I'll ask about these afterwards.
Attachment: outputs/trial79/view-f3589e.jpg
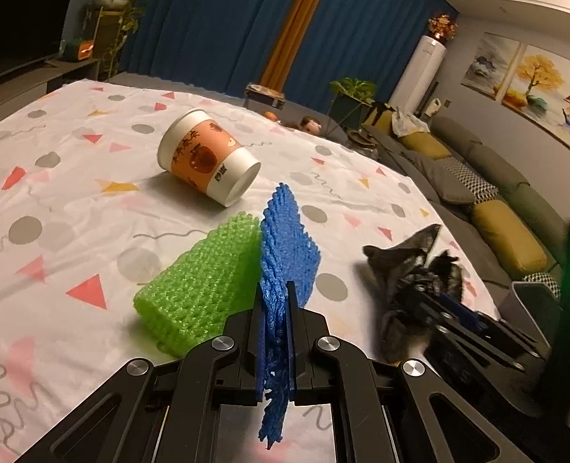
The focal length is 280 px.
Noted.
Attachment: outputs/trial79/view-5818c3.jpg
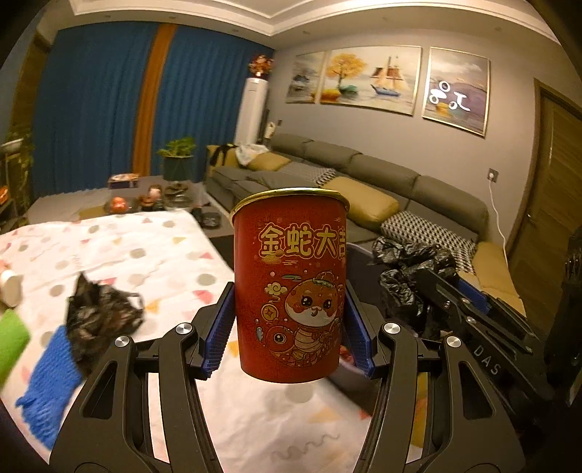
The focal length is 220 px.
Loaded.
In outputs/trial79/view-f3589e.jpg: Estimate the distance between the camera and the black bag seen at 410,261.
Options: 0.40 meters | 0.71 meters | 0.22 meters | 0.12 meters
0.22 meters
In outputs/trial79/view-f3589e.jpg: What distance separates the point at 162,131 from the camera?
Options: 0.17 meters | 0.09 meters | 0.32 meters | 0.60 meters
0.32 meters
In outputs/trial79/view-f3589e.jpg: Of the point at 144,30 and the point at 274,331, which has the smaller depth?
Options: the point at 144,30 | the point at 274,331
the point at 274,331
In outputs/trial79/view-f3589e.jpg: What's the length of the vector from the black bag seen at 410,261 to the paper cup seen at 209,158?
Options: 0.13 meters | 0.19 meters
0.19 meters
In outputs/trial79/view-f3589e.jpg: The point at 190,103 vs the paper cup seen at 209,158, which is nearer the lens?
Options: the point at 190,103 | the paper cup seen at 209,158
the paper cup seen at 209,158
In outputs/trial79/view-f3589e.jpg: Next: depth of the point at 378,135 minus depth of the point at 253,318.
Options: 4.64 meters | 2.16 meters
2.16 meters
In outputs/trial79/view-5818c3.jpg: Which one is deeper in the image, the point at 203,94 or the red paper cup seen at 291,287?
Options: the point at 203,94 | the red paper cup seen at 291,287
the point at 203,94
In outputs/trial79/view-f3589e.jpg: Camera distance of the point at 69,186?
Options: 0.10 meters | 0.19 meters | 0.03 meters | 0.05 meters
0.19 meters
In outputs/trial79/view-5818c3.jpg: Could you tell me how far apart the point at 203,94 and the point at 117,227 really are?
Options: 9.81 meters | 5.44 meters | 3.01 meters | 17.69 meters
3.01 meters
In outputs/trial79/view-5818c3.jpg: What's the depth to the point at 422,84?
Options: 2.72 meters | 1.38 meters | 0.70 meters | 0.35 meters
1.38 meters
